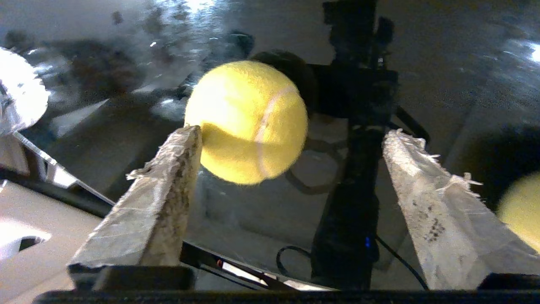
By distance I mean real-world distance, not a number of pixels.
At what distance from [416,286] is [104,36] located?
0.297 meters

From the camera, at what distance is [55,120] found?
0.773ft

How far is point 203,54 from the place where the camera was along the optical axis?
180 millimetres

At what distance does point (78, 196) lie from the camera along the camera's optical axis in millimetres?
341

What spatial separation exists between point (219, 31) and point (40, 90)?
15.5cm

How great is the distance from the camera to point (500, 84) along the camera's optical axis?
0.473 feet

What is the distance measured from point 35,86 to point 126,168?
0.294ft

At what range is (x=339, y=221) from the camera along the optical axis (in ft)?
0.666

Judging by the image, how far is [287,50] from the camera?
0.542 ft

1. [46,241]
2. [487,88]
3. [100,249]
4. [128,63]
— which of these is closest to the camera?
[100,249]

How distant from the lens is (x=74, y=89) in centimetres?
21.8

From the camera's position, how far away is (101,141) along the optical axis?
0.232 metres

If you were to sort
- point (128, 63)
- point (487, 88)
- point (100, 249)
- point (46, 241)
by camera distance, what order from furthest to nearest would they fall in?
point (46, 241)
point (128, 63)
point (487, 88)
point (100, 249)

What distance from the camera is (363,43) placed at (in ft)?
0.504

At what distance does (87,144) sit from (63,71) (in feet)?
0.201

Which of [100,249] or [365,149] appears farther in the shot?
[365,149]

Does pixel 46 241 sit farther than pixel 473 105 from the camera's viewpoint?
Yes

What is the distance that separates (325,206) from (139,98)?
0.162 metres

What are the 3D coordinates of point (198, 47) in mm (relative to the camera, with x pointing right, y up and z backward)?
(-48, 70, -178)

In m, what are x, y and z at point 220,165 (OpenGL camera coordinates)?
(-0.028, -0.006, -0.149)

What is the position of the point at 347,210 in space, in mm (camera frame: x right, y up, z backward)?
(56, -41, -198)

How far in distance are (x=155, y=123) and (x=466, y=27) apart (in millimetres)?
207

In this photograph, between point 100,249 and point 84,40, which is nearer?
point 100,249
